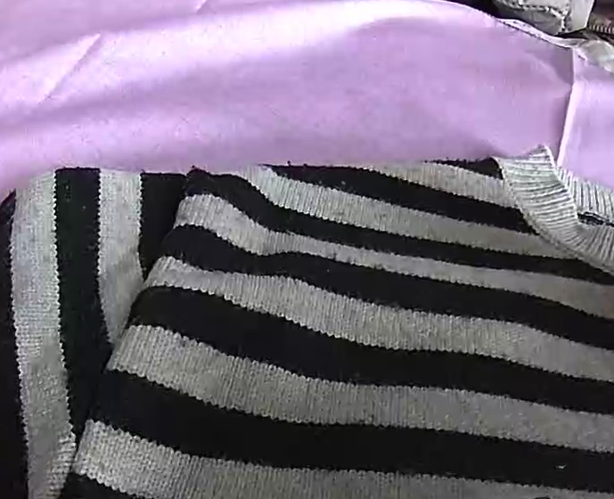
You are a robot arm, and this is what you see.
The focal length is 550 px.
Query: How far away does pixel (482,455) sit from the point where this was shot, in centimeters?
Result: Close to 12.5 cm.
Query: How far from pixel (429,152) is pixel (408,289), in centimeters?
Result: Approximately 9.5 cm.
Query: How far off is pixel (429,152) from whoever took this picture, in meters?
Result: Roughly 0.240 m from the viewpoint.
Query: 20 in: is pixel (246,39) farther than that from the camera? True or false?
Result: false
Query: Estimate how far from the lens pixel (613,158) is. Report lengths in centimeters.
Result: It's 25.7 cm away.
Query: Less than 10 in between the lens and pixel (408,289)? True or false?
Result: true
